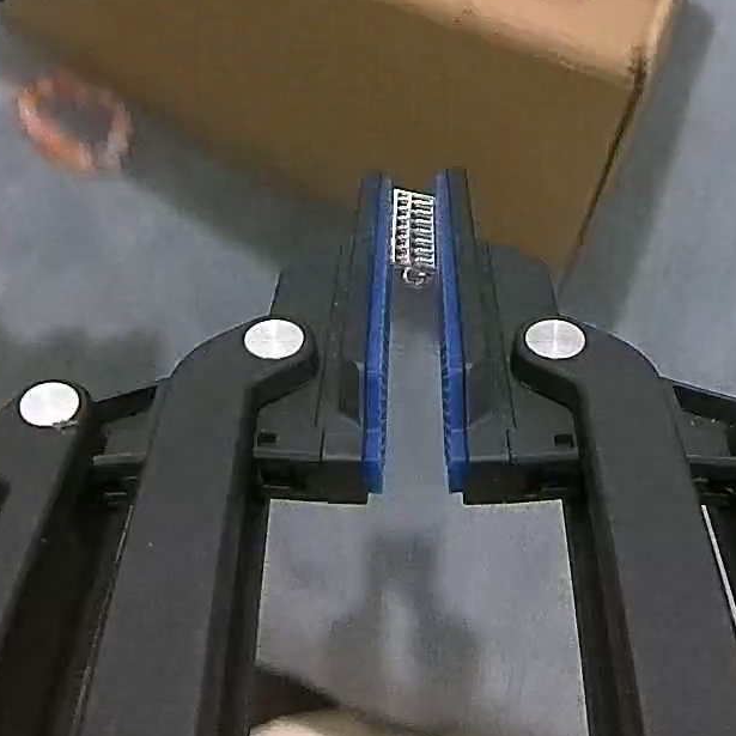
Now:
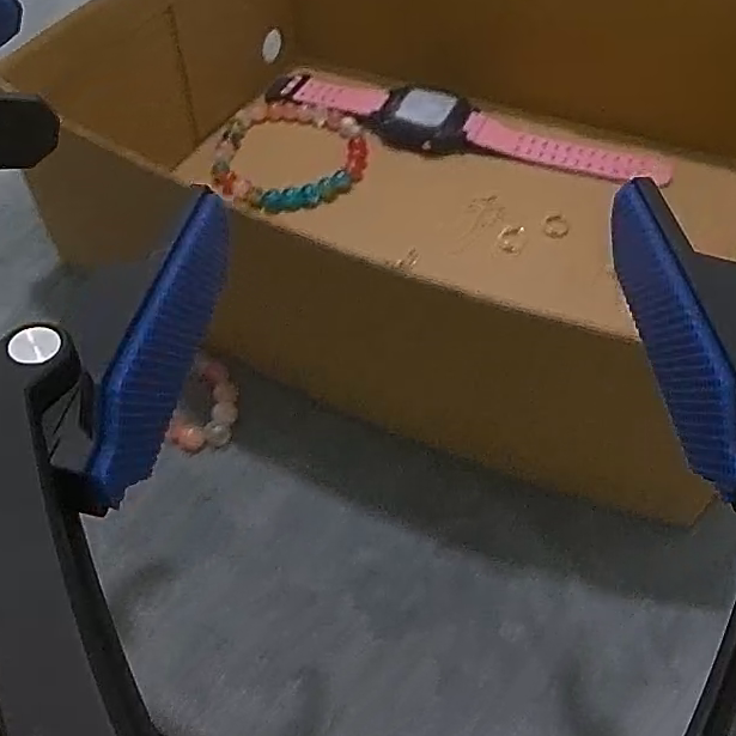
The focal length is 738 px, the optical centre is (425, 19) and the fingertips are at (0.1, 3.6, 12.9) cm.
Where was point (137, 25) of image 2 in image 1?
out of view
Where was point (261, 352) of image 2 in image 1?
[163, 96]
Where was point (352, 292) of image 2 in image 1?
[256, 8]
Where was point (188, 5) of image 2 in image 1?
out of view
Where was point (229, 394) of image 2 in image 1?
[125, 127]
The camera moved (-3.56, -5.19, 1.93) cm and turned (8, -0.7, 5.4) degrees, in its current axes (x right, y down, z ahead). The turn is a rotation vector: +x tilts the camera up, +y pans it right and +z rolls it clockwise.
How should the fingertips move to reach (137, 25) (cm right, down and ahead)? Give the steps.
Match in image 1: out of view, so can't triangulate
Estimated depth ≈ 32.8 cm
Right of the camera ≈ -13.5 cm
Down from the camera ≈ 0.3 cm
Offset = (right, down, depth) - fingertips = (-13.5, 0.3, 32.8) - (0.1, 3.6, 12.9) = (-13.6, -3.3, 19.9) cm
Would closing now pinch that exact spot? no
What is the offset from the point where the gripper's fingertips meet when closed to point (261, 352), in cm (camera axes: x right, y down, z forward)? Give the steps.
Match in image 1: (163, 96)
Lens distortion: too large to triangulate
Estimated depth ≈ 24.4 cm
Right of the camera ≈ -6.0 cm
Down from the camera ≈ 12.1 cm
Offset = (right, down, depth) - fingertips = (-6.0, 12.1, 24.4) - (0.1, 3.6, 12.9) = (-6.1, 8.5, 11.5) cm
Would closing now pinch that exact spot? no
